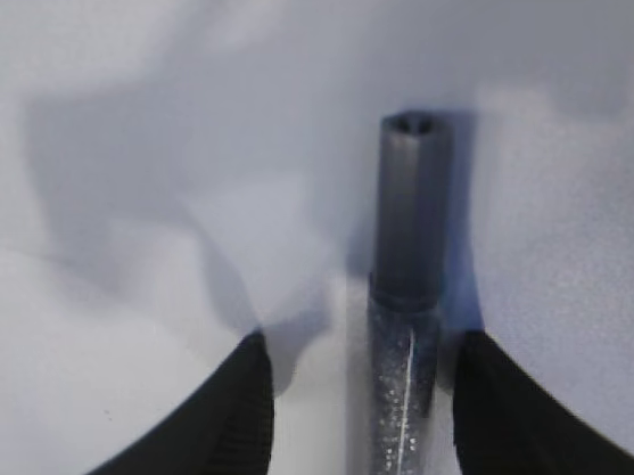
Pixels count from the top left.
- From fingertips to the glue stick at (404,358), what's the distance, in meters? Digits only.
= 0.017
